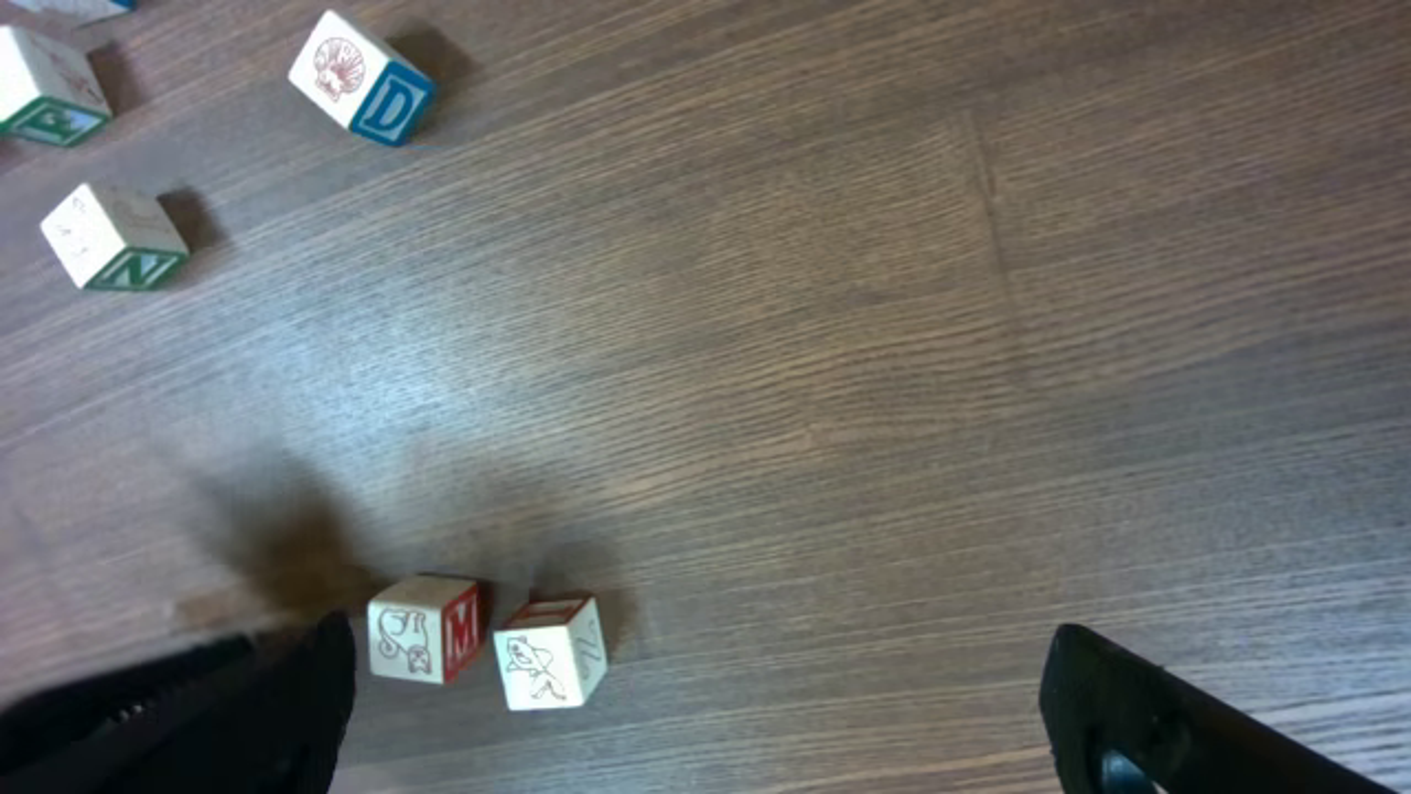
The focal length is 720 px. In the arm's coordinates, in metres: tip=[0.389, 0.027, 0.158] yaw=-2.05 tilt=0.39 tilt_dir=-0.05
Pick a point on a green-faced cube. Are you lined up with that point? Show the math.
Green-faced cube: pixel (115, 241)
Where the gripper would land: (778, 455)
Offset right in the picture ≈ -0.254 m
Offset up in the picture ≈ 0.080 m
Picture right, in the arm's axes = (cos(yaw), sin(yaw)) = (cos(-2.05), sin(-2.05)) = (-0.461, -0.887)
Picture up, in the arm's axes = (-sin(yaw), cos(yaw)) = (0.887, -0.461)
Move = offset right × picture right + offset up × picture up = -0.254 × (-0.461, -0.887) + 0.080 × (0.887, -0.461) = (0.188, 0.188) m
Target = tip + move = (0.389, 0.027) + (0.188, 0.188) = (0.577, 0.215) m
Length of the move = √(0.188² + 0.188²) = 0.266 m
Lined up (within 0.02 m)? 0.266 ≥ 0.02, so no
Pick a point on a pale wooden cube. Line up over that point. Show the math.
Pale wooden cube: pixel (360, 80)
Where the gripper would land: (778, 455)
Offset right in the picture ≈ -0.144 m
Offset up in the picture ≈ 0.132 m
Picture right, in the arm's axes = (cos(yaw), sin(yaw)) = (cos(-2.05), sin(-2.05)) = (-0.461, -0.887)
Picture up, in the arm's axes = (-sin(yaw), cos(yaw)) = (0.887, -0.461)
Move = offset right × picture right + offset up × picture up = -0.144 × (-0.461, -0.887) + 0.132 × (0.887, -0.461) = (0.183, 0.067) m
Target = tip + move = (0.389, 0.027) + (0.183, 0.067) = (0.572, 0.094) m
Length of the move = √(0.183² + 0.067²) = 0.195 m
Already lined up (within 0.02 m)? 0.195 ≥ 0.02, so no
